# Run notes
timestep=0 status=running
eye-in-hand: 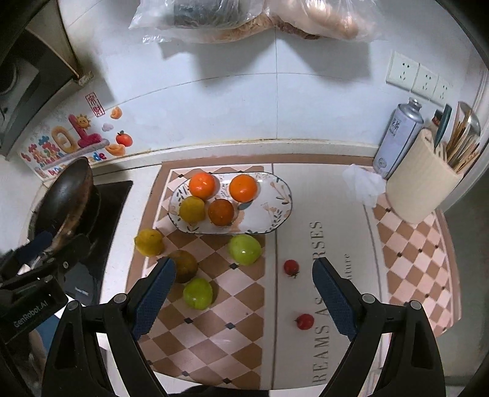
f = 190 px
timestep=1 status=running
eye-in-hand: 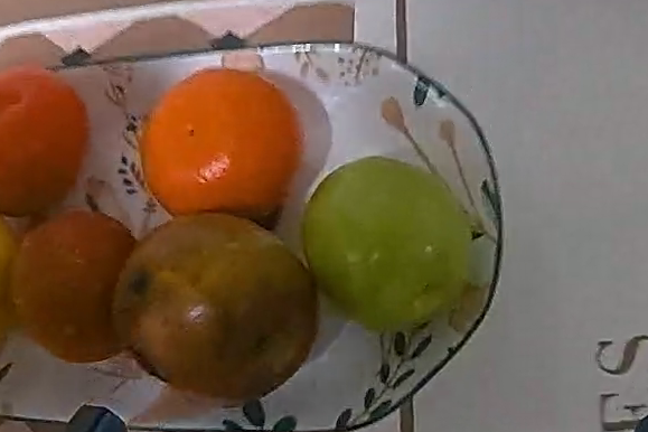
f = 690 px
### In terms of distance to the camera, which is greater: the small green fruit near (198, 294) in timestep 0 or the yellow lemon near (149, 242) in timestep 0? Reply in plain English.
The yellow lemon is the more distant one.

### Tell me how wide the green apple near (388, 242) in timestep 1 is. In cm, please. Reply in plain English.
It measures about 5.3 cm.

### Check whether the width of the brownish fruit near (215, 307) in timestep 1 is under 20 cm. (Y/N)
Y

